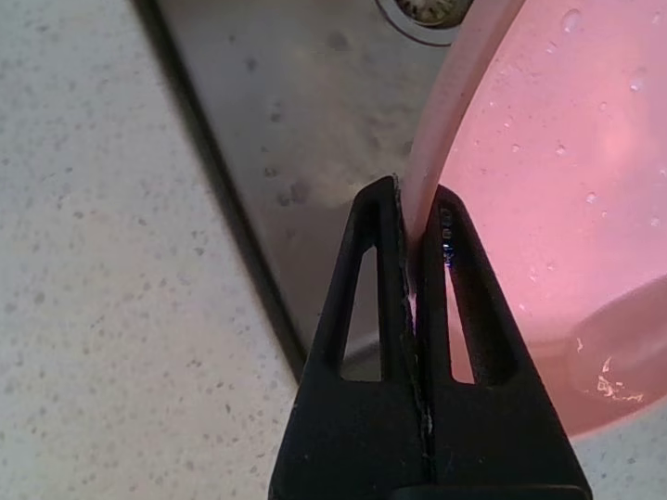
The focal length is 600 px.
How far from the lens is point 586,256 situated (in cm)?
17.9

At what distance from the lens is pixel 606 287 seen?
19.1 cm

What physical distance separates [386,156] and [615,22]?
0.390 m

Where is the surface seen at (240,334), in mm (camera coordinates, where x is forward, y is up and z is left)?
(279, -38, 42)

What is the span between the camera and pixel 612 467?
12.07 inches

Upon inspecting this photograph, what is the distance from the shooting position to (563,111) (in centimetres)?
14.3

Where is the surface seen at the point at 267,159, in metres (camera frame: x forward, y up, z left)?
(0.502, 0.077, 0.054)

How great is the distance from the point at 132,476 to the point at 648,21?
257mm

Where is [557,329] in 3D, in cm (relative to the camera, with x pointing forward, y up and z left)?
(18.9, -2.5, -7.0)

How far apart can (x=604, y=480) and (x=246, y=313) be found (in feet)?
0.651

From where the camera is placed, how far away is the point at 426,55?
535 mm

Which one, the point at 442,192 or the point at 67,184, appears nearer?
the point at 442,192

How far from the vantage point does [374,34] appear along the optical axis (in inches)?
20.74

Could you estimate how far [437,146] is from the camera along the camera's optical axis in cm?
10.6

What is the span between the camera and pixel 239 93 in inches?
19.75

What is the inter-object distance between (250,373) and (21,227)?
12.0 centimetres

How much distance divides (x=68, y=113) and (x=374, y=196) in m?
0.207

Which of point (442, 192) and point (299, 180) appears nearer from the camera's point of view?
point (442, 192)

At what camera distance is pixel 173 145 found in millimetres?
280

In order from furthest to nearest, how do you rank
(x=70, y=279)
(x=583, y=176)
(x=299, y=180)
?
(x=299, y=180), (x=70, y=279), (x=583, y=176)

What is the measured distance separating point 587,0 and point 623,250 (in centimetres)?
8.8

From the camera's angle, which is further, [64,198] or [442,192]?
[64,198]

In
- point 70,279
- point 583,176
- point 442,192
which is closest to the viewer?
point 442,192
